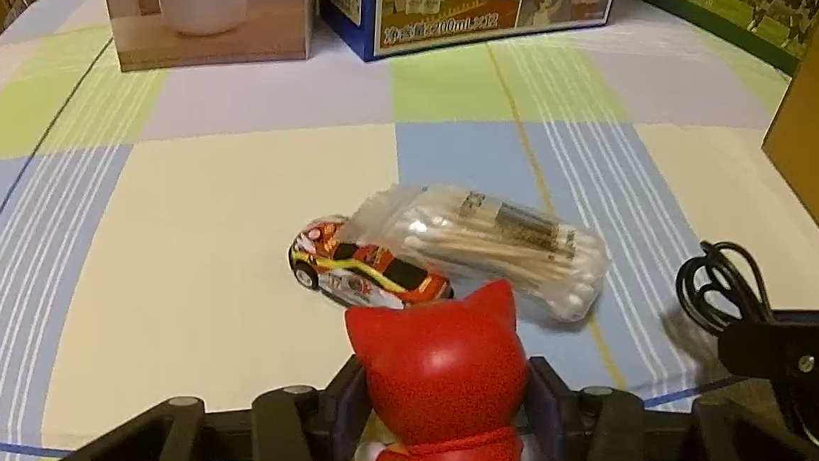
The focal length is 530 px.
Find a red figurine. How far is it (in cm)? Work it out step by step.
Location: (447, 367)
Opposite edges: (373, 407), (523, 392)
Size in pixels = √((523 − 373)² + (407 − 392)²) = 151 px
Actual size ≈ 3.9 cm
Depth = focal length × actual size / size in pixels = 530 × 3.9 / 151 = 13.7 cm
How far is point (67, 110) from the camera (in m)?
0.262
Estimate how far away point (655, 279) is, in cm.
22.6
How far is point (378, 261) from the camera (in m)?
0.188
